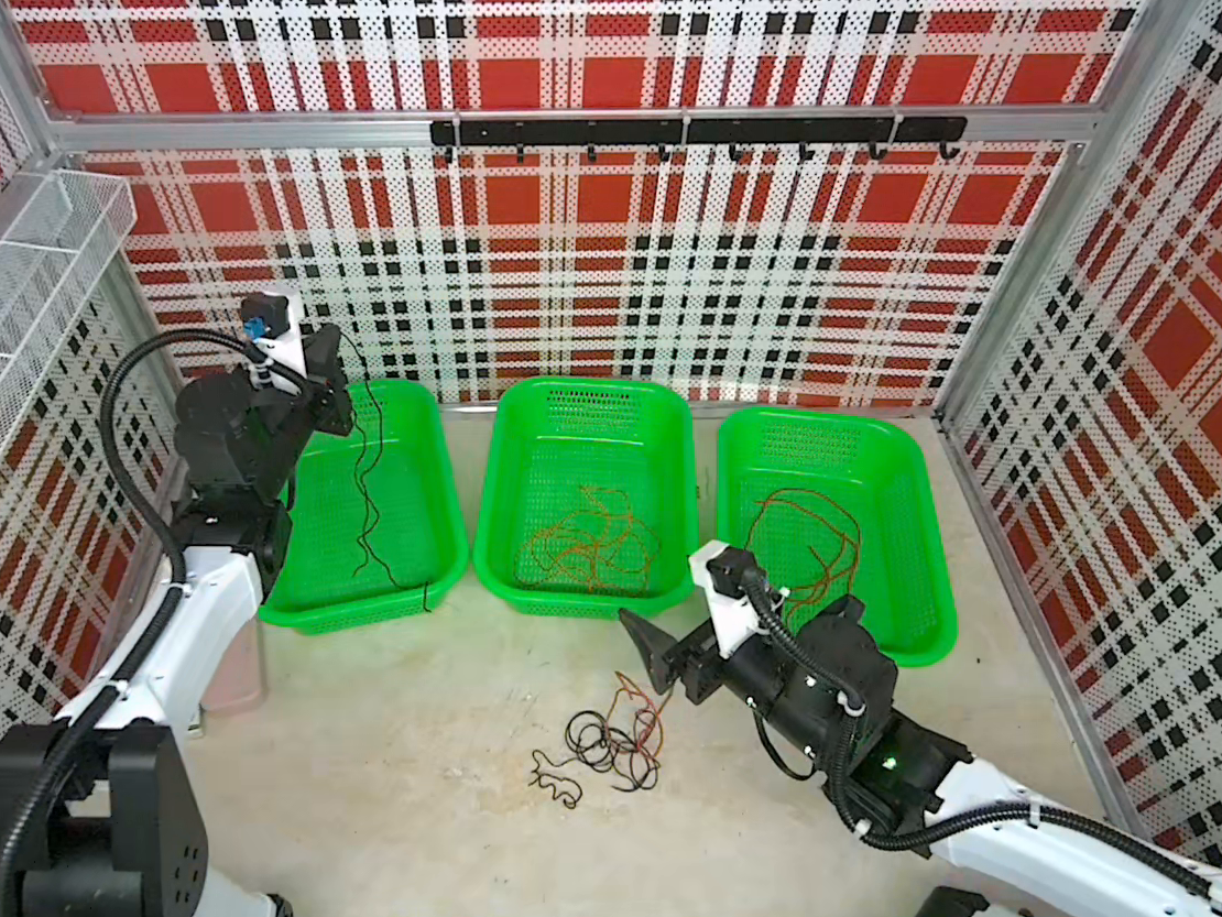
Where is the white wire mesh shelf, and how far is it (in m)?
(9, 319), 0.798 m
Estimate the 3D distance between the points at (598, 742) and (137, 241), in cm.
85.0
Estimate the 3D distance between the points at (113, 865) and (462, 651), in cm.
56.8
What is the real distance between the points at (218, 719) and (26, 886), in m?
0.491
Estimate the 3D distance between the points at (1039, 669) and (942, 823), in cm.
57.2
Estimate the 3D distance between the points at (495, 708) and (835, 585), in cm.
46.2
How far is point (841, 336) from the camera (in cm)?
119.0
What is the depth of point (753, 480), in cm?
114.2
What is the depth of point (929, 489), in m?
1.012
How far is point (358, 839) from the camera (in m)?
0.846
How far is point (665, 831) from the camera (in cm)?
85.6
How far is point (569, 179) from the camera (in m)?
0.992
